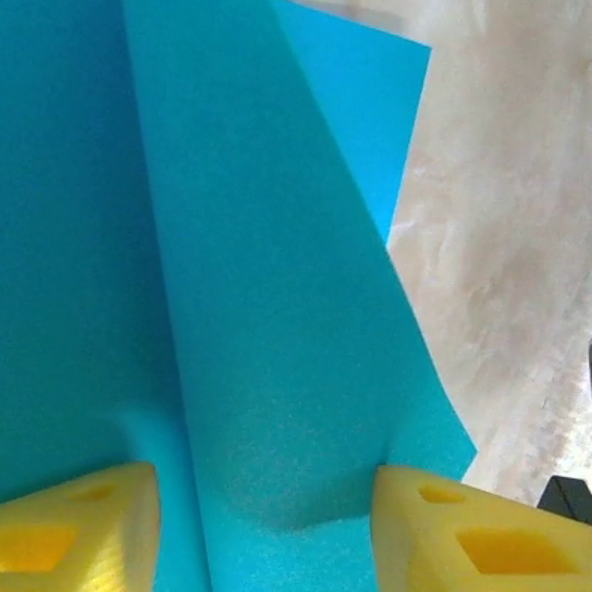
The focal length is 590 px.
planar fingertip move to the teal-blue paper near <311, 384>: 0.7 centimetres right, then 1.7 centimetres up.
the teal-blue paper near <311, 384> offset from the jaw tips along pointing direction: 0.6 centimetres.
